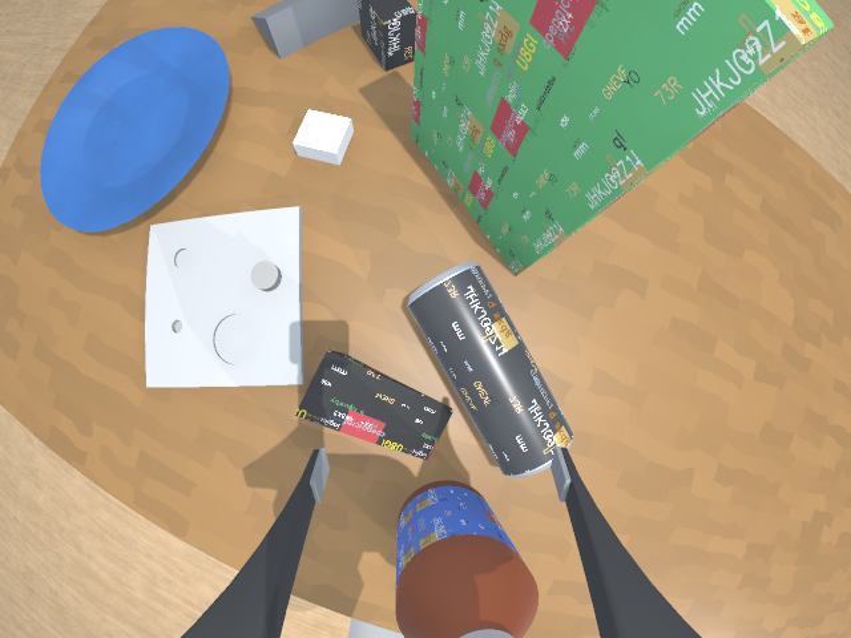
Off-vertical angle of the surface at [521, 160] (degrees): 0 deg
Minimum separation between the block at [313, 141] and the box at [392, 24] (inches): 2.6 inches
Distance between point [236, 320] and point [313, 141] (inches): 5.5 inches
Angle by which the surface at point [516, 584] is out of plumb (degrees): 32 deg
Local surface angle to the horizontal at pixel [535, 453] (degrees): 13 deg
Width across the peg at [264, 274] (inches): 0.8 inches
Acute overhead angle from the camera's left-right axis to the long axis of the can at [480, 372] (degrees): 60 deg
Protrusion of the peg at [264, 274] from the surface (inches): 0.4 inches
